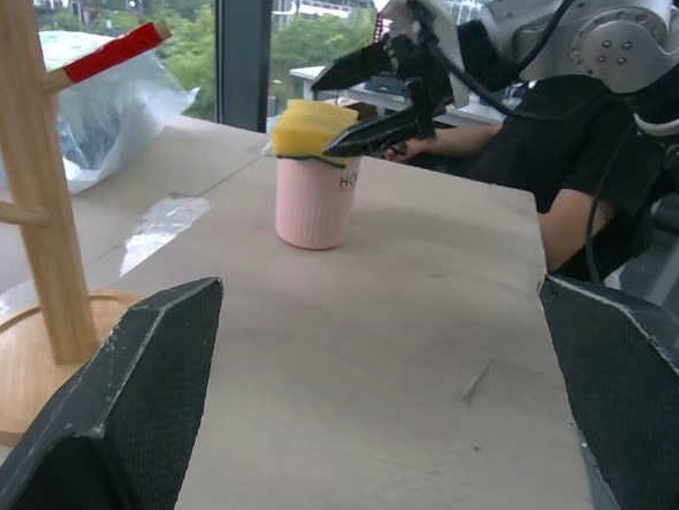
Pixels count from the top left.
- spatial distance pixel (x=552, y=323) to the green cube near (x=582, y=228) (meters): Green cube not found
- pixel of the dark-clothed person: (x=574, y=158)
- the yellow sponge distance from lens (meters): 0.359
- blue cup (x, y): No blue cup visible
